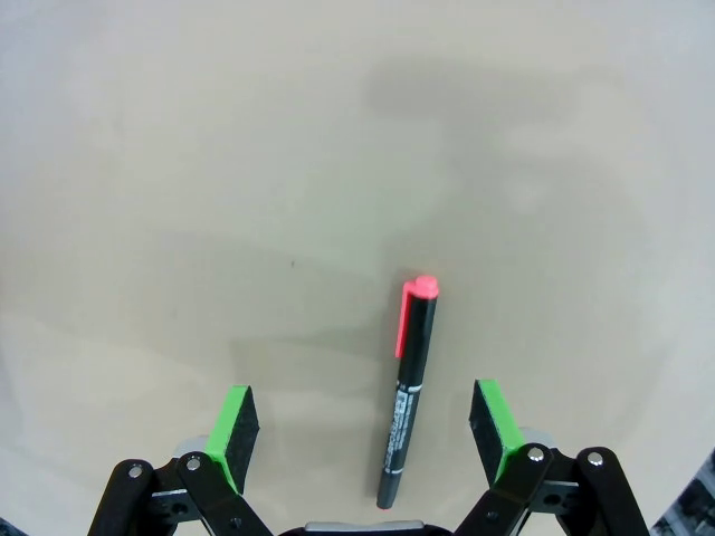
> The spot at pixel x=503, y=459 and the pinkish-red cap at pixel x=425, y=287: distance?
about 7.4 cm
> Find the distance between the spot at pixel x=302, y=507 and the camera.
about 21.1 cm
> What depth would a depth sensor at the camera report for the pinkish-red cap at pixel x=425, y=287?
about 15.5 cm
> Where along the depth axis is the spot at pixel x=66, y=356, counting from the camera?
about 18.0 cm
